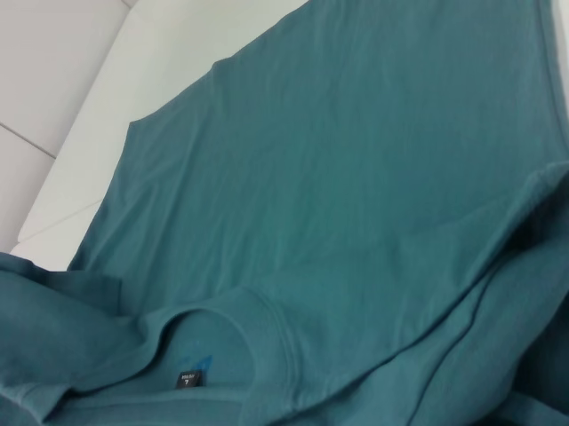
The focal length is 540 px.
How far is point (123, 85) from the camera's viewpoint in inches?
35.26

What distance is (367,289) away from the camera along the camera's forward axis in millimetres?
289

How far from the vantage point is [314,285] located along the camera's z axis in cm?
32.1

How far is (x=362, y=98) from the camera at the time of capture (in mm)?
390

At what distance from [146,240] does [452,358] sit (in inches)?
14.18

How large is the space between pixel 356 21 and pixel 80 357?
13.88 inches

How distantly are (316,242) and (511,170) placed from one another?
12.5cm

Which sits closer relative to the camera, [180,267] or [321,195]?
[321,195]

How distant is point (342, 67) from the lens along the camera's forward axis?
0.43 meters

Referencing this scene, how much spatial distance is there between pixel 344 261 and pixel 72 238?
48.2 cm

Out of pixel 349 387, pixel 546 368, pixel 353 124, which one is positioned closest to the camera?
pixel 546 368

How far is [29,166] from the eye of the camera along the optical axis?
0.96 m

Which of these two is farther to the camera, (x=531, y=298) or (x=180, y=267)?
(x=180, y=267)

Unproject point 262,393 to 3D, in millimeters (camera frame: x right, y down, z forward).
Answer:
(-15, 100, 302)

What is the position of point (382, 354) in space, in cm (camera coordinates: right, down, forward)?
(4.4, 6.6, 25.8)

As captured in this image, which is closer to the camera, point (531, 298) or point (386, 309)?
point (531, 298)

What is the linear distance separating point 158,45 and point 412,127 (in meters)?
0.64

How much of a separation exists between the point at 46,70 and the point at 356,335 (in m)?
0.93

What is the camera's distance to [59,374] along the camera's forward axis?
422 mm

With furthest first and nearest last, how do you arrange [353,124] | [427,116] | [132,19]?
[132,19]
[353,124]
[427,116]

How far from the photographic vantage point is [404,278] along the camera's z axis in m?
0.28

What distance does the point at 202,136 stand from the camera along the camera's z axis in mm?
557

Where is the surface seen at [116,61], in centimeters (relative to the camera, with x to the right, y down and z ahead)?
(-32.1, -28.8, 101.1)
